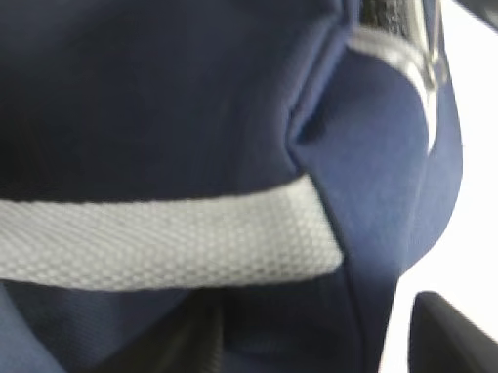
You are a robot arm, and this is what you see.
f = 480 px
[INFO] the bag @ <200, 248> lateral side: left
